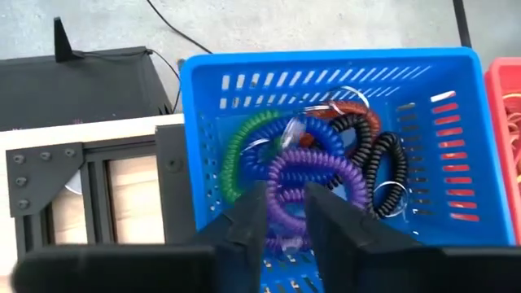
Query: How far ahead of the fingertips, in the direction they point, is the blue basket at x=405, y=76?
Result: About 6.3 cm
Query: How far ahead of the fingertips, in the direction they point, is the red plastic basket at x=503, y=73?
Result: About 6.0 cm
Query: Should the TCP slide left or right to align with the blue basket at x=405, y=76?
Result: Right
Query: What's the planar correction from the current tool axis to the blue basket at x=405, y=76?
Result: 7.4 cm to the right; 4.3 cm up
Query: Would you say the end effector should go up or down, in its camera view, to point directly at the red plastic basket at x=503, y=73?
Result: Up
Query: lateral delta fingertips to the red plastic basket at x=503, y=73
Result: 12.8 cm to the right
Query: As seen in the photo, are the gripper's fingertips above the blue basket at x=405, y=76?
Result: No
